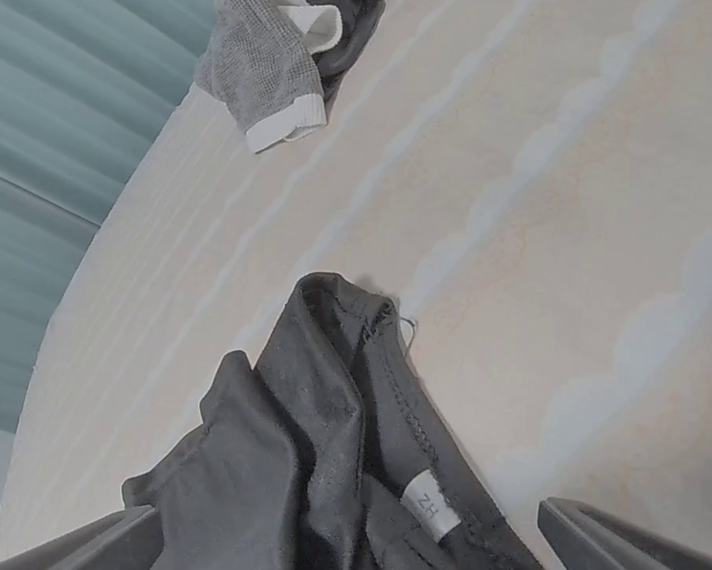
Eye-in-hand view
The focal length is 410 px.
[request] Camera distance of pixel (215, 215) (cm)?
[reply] approximately 36.2 cm
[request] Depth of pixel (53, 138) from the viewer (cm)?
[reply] approximately 126.3 cm
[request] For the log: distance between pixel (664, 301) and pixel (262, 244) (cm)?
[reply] approximately 22.8 cm
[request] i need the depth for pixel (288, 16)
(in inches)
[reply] approximately 10.9 in
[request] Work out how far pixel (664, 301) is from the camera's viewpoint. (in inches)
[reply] approximately 3.7 in
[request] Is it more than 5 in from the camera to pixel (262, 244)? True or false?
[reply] true
